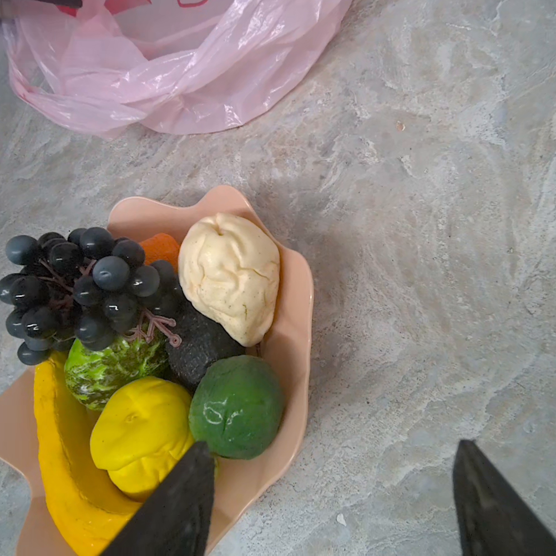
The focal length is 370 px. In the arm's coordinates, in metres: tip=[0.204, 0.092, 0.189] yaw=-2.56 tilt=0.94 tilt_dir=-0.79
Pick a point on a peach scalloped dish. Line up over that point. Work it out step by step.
Peach scalloped dish: pixel (298, 294)
Spot straight below the gripper: (395, 446)
Error right in the picture ~ -0.050 m
Error up in the picture ~ 0.083 m
Picture right, in the arm's axes = (cos(yaw), sin(yaw)) = (cos(-2.56), sin(-2.56)) = (-0.836, -0.549)
Picture up, in the arm's axes = (-sin(yaw), cos(yaw)) = (0.549, -0.836)
Move = error right * picture right + error up * picture up = -0.050 * (-0.836, -0.549) + 0.083 * (0.549, -0.836) = (0.087, -0.042) m
New position = tip + move = (0.204, 0.092) + (0.087, -0.042) = (0.291, 0.050) m
Distance to move = sqrt(0.087**2 + (-0.042)**2) = 0.097 m
Lined up already (within 0.02 m)? 0.097 >= 0.02, so no
